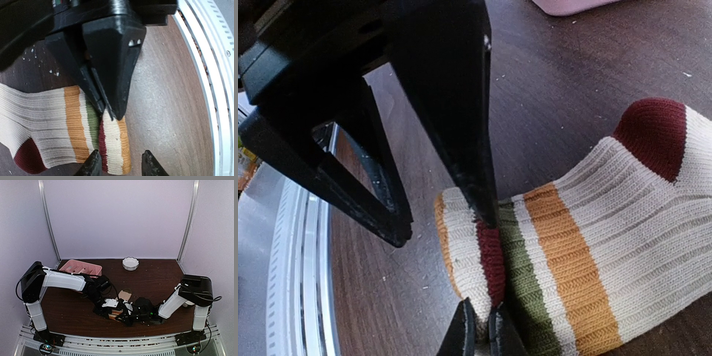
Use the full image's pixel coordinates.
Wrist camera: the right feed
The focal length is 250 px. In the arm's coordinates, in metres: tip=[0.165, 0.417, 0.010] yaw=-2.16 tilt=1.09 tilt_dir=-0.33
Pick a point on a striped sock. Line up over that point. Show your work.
Striped sock: pixel (608, 230)
Where the gripper would land: (493, 312)
Error right in the image ≈ 0.054 m
Error up in the image ≈ 0.025 m
Image right, in the arm's axes = (cos(yaw), sin(yaw)) = (cos(-2.16), sin(-2.16)) = (-0.556, -0.831)
Image up, in the arm's axes = (-sin(yaw), cos(yaw)) = (0.831, -0.556)
Move = error right * image right + error up * image up = 0.054 * (-0.556, -0.831) + 0.025 * (0.831, -0.556) = (-0.009, -0.059) m
Goal = tip + move = (0.165, 0.417) + (-0.009, -0.059) = (0.156, 0.358) m
Length of the move = sqrt((-0.009)^2 + (-0.059)^2) = 0.060 m
Lined up to begin with (within 0.02 m)? 0.060 >= 0.02, so no
